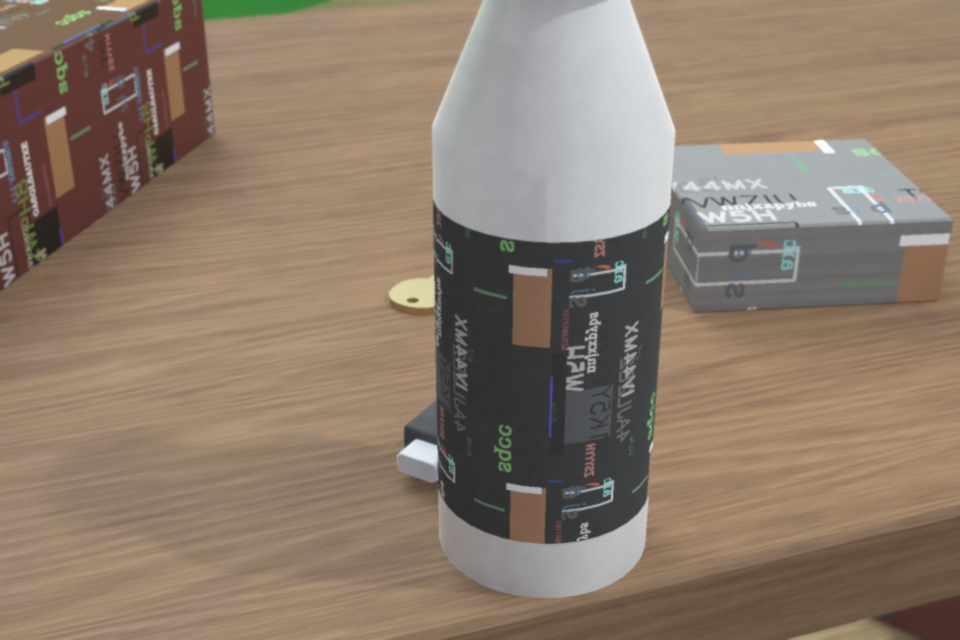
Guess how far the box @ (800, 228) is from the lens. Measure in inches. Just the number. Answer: 15.8
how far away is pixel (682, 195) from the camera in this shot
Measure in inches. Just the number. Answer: 16.6
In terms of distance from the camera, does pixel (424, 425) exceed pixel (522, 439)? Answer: yes
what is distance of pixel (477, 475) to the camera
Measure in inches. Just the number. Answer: 11.0
